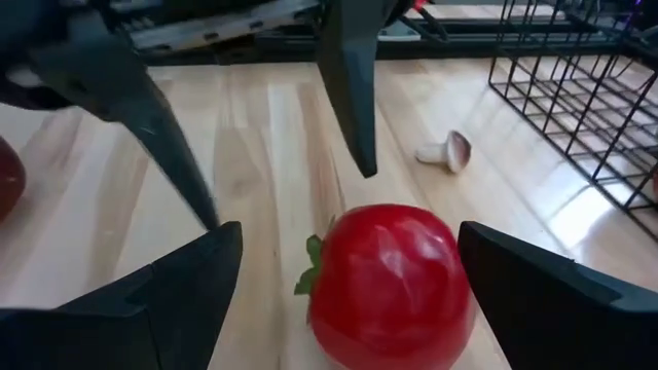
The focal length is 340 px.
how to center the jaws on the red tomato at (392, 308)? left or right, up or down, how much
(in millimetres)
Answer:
10 millimeters to the right, 20 millimeters down.
